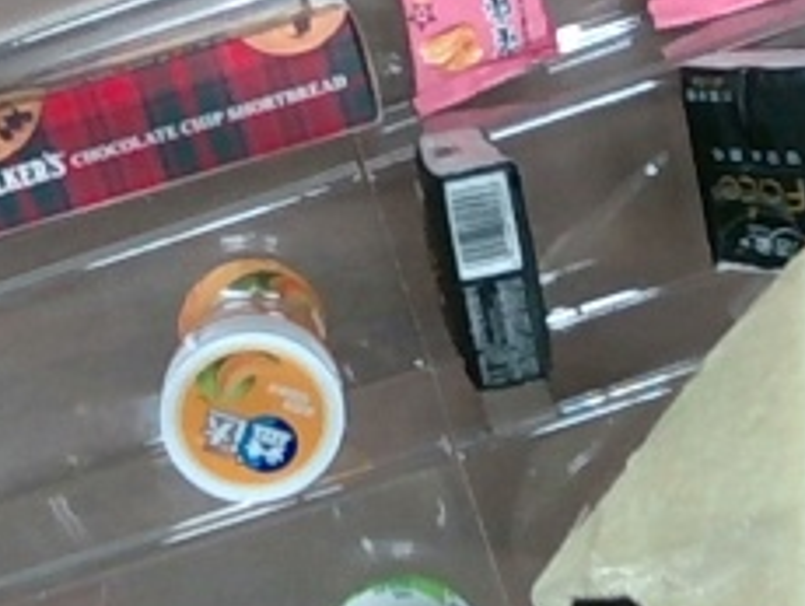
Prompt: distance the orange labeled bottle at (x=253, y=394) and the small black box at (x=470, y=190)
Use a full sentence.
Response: The distance separating the orange labeled bottle at (x=253, y=394) and the small black box at (x=470, y=190) is roughly 9.0 centimeters.

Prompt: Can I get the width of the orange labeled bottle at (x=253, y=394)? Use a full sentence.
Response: The orange labeled bottle at (x=253, y=394) is approximately 5.2 centimeters in width.

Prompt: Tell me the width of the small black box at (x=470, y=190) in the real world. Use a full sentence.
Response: To fit around the small black box at (x=470, y=190), the fingers should spread 2.9 centimeters.

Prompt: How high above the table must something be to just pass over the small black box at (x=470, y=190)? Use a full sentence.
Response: Measured up from the table, the highest point of the small black box at (x=470, y=190) is at 14.4 centimeters.

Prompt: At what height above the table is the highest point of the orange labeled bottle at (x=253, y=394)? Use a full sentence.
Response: Measured up from the table, the highest point of the orange labeled bottle at (x=253, y=394) is at 17.0 centimeters.

